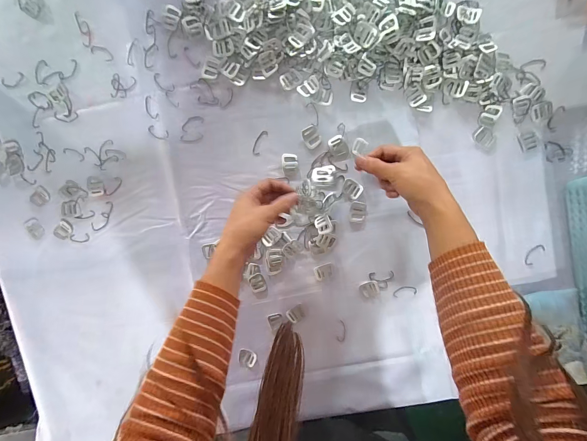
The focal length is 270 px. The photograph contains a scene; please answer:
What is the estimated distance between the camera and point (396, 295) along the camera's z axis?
0.455 meters

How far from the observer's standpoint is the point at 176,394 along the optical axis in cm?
24.9

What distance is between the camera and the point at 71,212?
0.467 meters

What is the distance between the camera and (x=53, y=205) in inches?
18.35

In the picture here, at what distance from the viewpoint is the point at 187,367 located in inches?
10.23

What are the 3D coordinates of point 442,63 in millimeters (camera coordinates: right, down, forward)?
(222, -234, 409)

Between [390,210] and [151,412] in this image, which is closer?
[151,412]

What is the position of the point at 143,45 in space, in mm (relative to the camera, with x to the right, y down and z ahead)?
(-240, -280, 441)

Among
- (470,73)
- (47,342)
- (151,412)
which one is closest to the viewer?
(151,412)

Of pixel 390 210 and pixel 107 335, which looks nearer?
pixel 390 210

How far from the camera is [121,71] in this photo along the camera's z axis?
44.6cm

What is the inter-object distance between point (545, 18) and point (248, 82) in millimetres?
455

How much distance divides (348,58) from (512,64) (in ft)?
0.798

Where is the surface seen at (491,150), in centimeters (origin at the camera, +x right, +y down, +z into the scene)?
(30.5, -10.9, 42.4)

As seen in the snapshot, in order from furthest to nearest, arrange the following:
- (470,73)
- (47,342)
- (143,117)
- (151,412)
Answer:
1. (47,342)
2. (143,117)
3. (470,73)
4. (151,412)

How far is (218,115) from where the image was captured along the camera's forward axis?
44.2 centimetres

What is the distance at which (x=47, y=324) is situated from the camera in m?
0.488

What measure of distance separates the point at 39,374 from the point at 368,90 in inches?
29.80

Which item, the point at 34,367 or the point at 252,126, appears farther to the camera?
the point at 34,367

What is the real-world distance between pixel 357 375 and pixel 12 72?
2.548ft

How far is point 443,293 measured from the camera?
296 millimetres

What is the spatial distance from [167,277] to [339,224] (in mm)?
304

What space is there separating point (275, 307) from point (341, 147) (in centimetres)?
28.5
